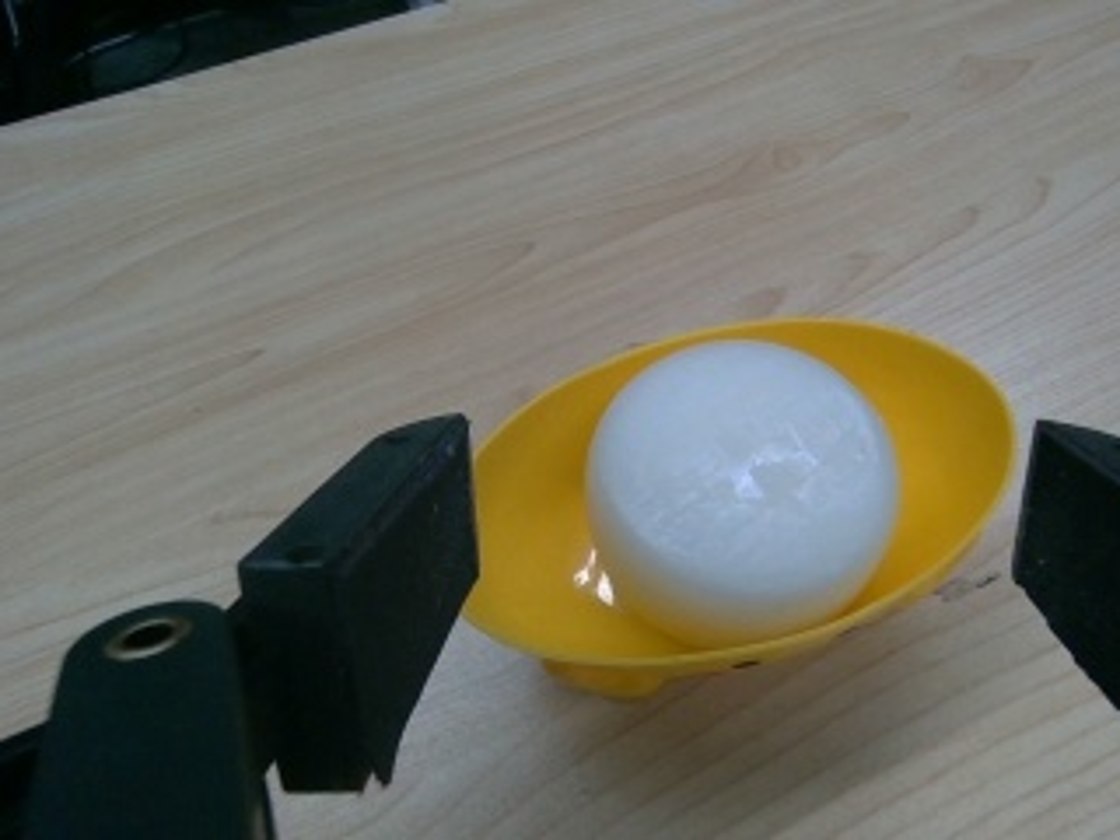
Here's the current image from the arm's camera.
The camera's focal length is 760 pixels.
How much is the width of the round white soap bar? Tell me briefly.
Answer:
6.2 centimeters
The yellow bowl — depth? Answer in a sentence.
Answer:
Its depth is about 16.5 centimeters.
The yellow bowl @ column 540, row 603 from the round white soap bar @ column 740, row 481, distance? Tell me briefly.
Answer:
Somewhere around 5.3 centimeters.
